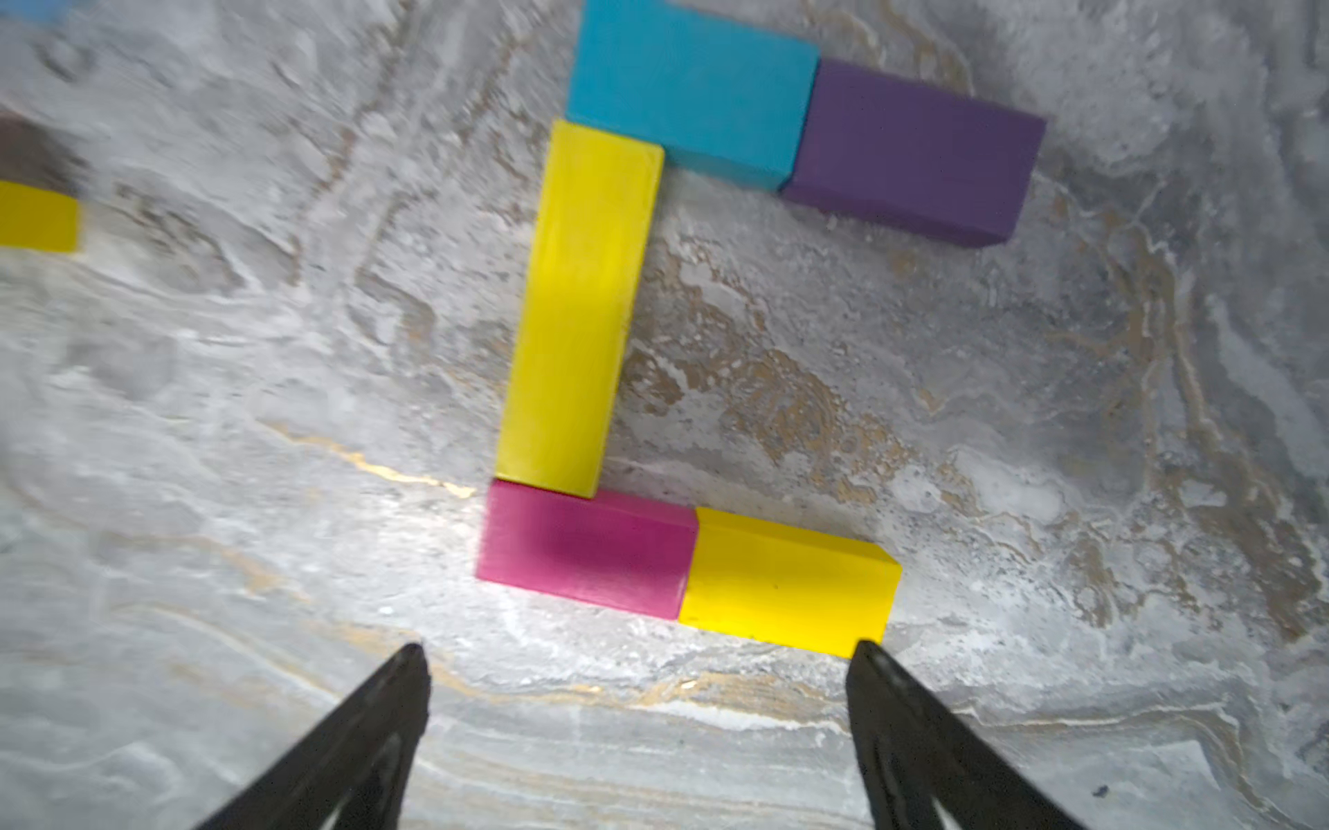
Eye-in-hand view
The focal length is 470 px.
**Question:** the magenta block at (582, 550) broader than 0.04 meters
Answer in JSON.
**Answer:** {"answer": false}

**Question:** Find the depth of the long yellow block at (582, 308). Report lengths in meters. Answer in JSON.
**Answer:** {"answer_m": 0.124}

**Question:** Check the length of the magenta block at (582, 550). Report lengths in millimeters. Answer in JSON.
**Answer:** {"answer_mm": 59}

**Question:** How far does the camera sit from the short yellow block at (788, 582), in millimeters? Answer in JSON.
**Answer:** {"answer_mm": 136}

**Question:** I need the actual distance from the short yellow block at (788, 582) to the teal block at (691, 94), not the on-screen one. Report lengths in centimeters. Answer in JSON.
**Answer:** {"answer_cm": 12.7}

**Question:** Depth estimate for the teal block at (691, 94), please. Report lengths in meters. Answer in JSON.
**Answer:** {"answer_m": 0.118}

